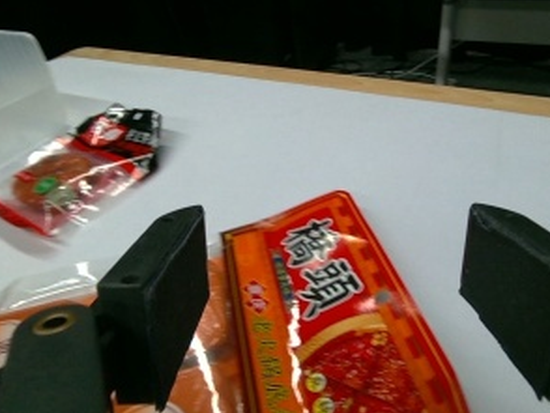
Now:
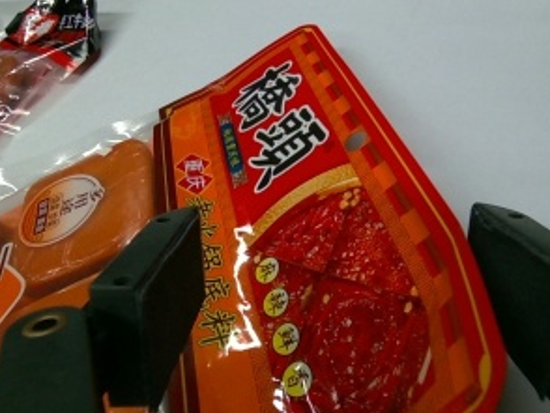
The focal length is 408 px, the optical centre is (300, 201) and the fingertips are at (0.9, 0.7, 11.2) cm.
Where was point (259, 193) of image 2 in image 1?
[307, 320]
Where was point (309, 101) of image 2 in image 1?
[346, 256]
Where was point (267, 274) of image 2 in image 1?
[315, 385]
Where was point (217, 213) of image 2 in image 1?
[276, 332]
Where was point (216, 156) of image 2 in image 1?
[271, 283]
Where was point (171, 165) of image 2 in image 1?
[238, 286]
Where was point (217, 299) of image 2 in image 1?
[281, 401]
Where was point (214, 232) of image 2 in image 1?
[274, 347]
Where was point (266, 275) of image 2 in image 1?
[315, 386]
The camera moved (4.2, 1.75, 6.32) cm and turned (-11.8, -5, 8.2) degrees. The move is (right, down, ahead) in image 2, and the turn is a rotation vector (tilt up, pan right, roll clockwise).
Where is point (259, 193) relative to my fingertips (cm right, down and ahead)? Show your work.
In image 1: (307, 320)
Lens distortion: small
Corrected for the turn = (307, 320) rotated by (11.8, 5, -8.2) degrees = (352, 229)
Disparity in x = 352 - 259 = 93 px
Pixels from centre = 352 - 300 = 52 px
Depth = (focal length * move right - pixels from centre * move ahead) / disparity = (408 * 4.2 - 52 * 6.32) / 93 = (1713.6 - 328.64) / 93 = 1384.96 / 93 = 14.9 cm
Right of the camera = (x - centre x) * depth / focal length = (259 - 300) * 14.9 / 408 = -1.5 cm
Down from the camera = (y - centre y) * depth / focal length = (193 - 201) * 14.9 / 408 = -0.3 cm
From the fingertips = (right, down, depth) - fingertips = (-1.5, -0.3, 14.9) - (0.9, 0.7, 11.2) = (-2.4, -1.0, 3.7) cm
Would closing now pinch that exact spot? no
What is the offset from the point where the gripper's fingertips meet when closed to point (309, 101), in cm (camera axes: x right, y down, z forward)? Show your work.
In image 1: (346, 256)
Lens distortion: small
Corrected for the turn = (346, 256) rotated by (11.8, 5, -8.2) degrees = (384, 162)
Disparity in x = 384 - 309 = 75 px
Pixels from centre = 384 - 300 = 84 px
Depth = (focal length * move right - pixels from centre * move ahead) / disparity = (408 * 4.2 - 84 * 6.32) / 75 = (1713.6 - 530.88) / 75 = 1182.72 / 75 = 15.8 cm
Right of the camera = (x - centre x) * depth / focal length = (309 - 300) * 15.8 / 408 = 0.3 cm
Down from the camera = (y - centre y) * depth / focal length = (101 - 201) * 15.8 / 408 = -3.9 cm
From the fingertips = (right, down, depth) - fingertips = (0.3, -3.9, 15.8) - (0.9, 0.7, 11.2) = (-0.6, -4.6, 4.6) cm
Would closing now pinch that exact spot? no
